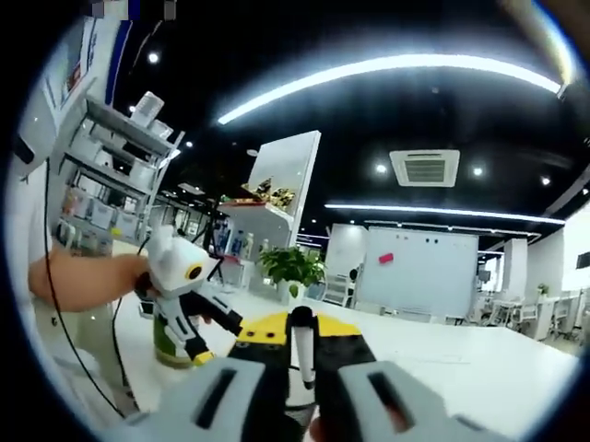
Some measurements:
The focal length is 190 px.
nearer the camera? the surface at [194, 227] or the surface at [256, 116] It's the surface at [256, 116].
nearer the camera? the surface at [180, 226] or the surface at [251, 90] It's the surface at [251, 90].
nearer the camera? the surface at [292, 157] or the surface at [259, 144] It's the surface at [292, 157].
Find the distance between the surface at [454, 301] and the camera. About 0.95 m from the camera.
